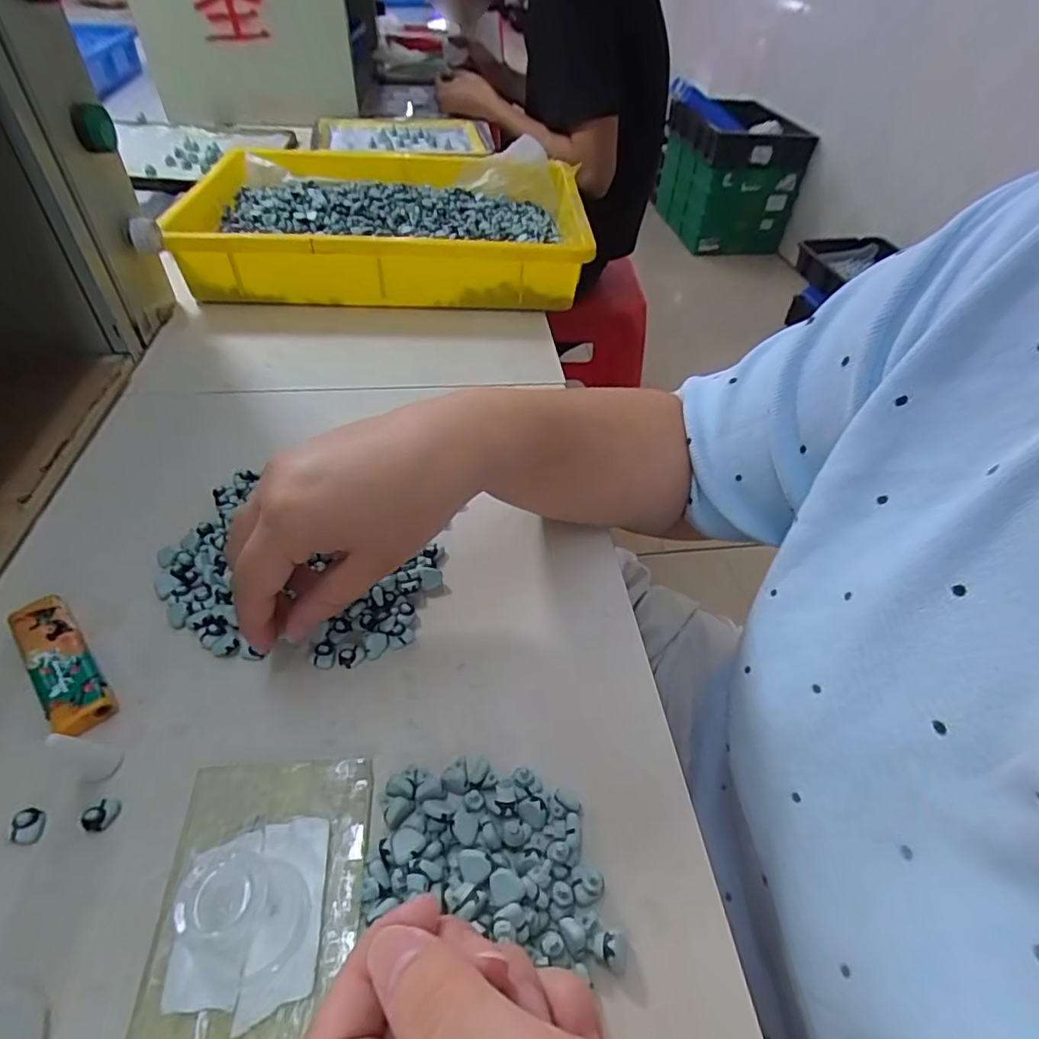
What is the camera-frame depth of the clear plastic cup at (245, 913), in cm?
19.3
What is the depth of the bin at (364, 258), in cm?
58.5
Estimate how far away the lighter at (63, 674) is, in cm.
26.8
